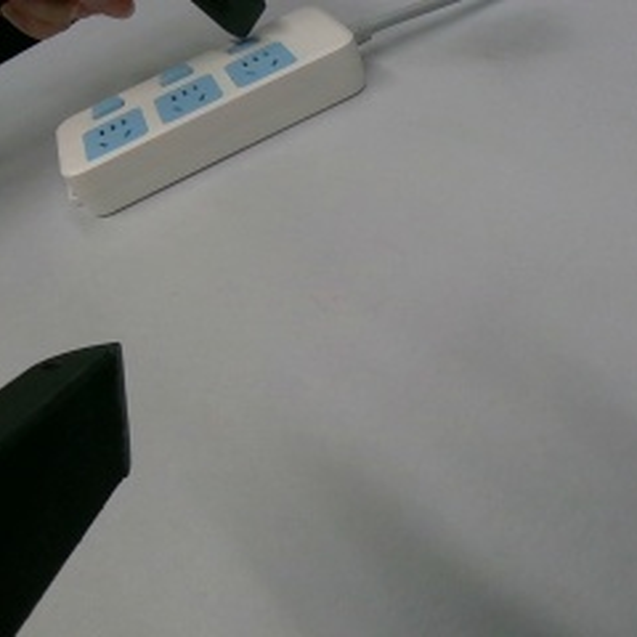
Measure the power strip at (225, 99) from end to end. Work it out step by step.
Actual span ≈ 16.0 cm
Opposite edges: (64, 177), (354, 38)
Apparent span = √((354 - 64)² + (177 - 38)²) = 322 px
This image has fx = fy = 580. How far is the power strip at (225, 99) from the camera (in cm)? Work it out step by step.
Distance = focal length · actual span / apparent span = 580 · 16.0 / 322 = 28.8 cm
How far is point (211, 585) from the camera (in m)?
0.171
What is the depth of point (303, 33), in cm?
30.4
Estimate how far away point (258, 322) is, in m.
0.228
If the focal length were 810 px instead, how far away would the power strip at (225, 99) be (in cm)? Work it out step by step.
Distance = focal length · actual span / apparent span = 810 · 16.0 / 322 = 40.2 cm
